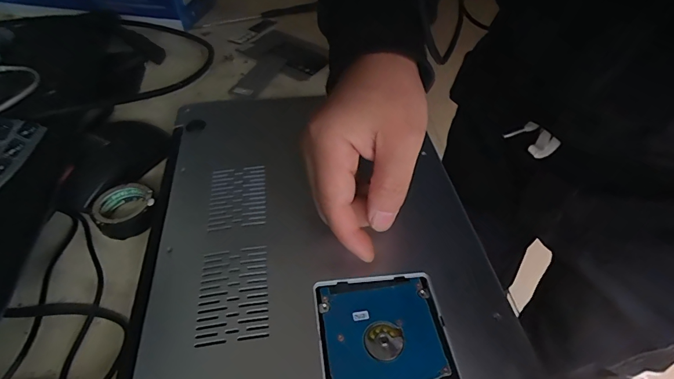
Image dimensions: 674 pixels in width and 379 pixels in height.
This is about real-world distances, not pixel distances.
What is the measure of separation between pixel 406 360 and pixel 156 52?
0.429 meters

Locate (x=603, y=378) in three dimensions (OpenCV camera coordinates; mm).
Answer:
(338, 239, 502)

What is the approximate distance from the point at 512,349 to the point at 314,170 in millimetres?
153

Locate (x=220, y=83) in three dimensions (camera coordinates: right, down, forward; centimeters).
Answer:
(-12.8, -11.6, 43.6)

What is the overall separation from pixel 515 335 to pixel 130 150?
0.315 metres

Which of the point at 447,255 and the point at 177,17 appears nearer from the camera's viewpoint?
the point at 447,255

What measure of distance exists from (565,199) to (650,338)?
181mm

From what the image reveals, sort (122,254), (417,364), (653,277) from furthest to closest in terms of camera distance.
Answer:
(653,277)
(122,254)
(417,364)

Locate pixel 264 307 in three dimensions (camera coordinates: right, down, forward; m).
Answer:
(-0.042, 0.069, 0.233)

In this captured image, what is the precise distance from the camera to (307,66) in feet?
1.510

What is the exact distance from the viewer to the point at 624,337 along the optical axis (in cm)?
43.0

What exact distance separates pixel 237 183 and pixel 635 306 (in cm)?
41.2

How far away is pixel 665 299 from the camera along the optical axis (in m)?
0.376

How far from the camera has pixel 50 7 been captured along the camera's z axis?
475 millimetres

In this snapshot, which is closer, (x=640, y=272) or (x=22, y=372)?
(x=22, y=372)

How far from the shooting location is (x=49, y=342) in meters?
0.238

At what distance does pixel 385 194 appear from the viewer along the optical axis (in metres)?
0.231

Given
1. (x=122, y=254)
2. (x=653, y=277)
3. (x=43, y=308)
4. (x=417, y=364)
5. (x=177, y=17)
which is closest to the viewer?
(x=417, y=364)

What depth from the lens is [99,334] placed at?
246 millimetres

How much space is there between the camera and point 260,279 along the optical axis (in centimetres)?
24.5

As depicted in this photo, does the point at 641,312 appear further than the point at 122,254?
Yes

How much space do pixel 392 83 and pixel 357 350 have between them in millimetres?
153

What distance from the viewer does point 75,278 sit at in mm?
272
